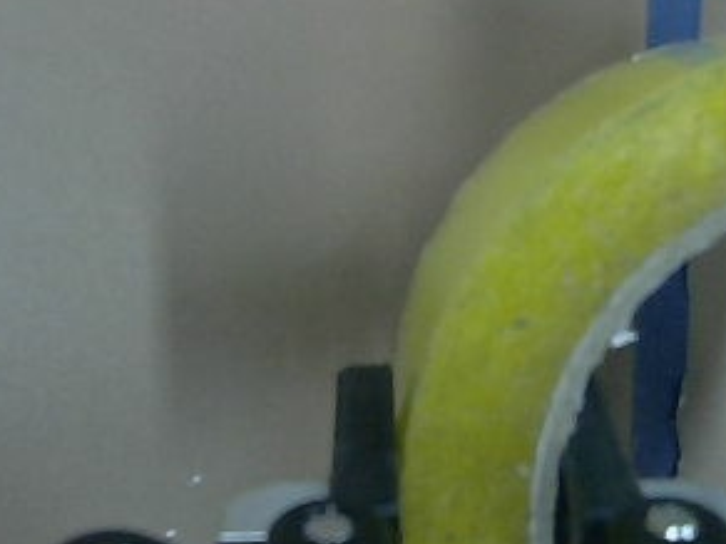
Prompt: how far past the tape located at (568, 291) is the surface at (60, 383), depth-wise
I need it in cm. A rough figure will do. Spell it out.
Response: Seven centimetres

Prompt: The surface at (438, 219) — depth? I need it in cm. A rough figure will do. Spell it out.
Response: Nineteen centimetres

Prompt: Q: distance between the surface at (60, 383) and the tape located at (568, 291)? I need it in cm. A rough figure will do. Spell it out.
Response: Ten centimetres

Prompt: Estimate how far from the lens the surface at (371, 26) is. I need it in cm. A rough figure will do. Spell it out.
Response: Eighteen centimetres

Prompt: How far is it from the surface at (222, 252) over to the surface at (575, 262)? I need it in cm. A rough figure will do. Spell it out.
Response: Eight centimetres

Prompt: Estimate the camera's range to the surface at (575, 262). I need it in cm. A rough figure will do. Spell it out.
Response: Twelve centimetres

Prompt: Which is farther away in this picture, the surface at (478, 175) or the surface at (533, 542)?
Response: The surface at (478, 175)

